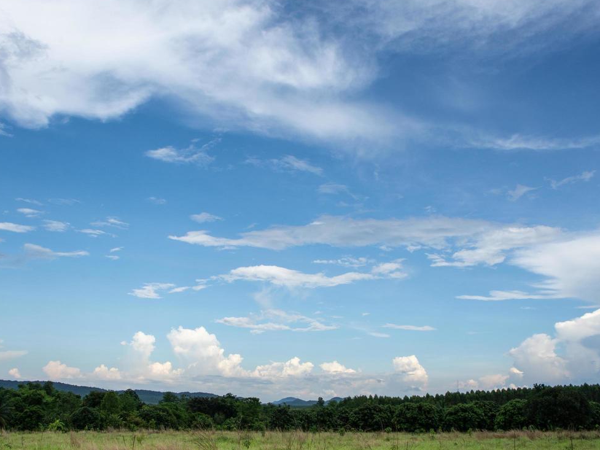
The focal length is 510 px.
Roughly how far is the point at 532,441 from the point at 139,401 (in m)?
52.7

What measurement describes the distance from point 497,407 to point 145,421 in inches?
1282

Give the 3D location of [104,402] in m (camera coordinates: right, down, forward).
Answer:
(-20.58, 18.70, 52.60)

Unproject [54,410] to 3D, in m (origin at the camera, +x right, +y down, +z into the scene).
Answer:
(-25.63, 19.41, 52.09)

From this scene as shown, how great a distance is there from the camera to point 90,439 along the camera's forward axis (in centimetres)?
2012

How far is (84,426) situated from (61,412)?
51.4 ft

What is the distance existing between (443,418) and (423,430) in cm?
258

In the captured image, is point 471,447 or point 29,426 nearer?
point 471,447

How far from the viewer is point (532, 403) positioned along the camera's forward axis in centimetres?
4149

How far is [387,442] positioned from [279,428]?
972 centimetres

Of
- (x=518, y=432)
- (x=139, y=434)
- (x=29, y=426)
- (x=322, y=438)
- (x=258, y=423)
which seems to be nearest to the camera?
(x=322, y=438)

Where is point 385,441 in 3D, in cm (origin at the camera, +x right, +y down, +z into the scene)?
(395, 1007, 2356)

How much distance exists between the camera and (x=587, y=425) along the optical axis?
39701 mm

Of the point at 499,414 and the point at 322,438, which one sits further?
the point at 499,414

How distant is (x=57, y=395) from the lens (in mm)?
65422

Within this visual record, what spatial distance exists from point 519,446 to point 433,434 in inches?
343

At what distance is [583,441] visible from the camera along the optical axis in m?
22.6

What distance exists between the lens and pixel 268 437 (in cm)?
2117

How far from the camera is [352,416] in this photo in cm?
4461

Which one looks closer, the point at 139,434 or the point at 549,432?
the point at 139,434

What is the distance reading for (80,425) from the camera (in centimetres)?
3563

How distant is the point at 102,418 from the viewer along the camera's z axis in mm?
37677

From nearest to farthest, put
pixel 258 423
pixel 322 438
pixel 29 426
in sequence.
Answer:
pixel 322 438 < pixel 258 423 < pixel 29 426
